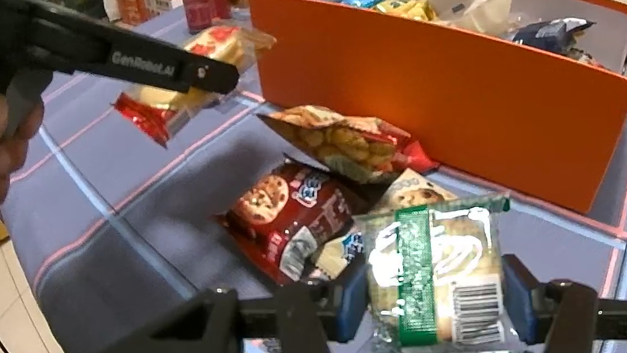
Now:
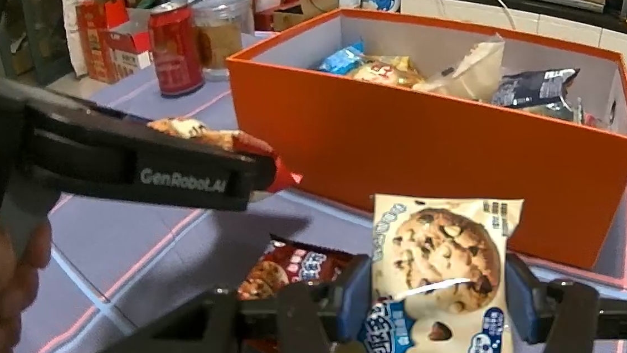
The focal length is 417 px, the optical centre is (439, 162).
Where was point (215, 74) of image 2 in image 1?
[243, 13]
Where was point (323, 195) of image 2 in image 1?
hidden
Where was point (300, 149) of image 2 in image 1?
[311, 77]
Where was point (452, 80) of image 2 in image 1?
[462, 17]
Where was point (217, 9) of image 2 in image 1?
out of view
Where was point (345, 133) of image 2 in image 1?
[353, 61]
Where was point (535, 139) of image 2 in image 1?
[532, 72]
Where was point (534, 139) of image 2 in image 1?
[531, 72]
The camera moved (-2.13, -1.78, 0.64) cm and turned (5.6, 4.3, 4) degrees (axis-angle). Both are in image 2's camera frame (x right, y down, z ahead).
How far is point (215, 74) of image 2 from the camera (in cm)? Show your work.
Match in image 1: (243, 13)
Lens distortion: too large to triangulate
Depth: about 49.3 cm
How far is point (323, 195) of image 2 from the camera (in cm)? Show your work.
Match in image 1: hidden, so can't triangulate
Depth: about 31.1 cm
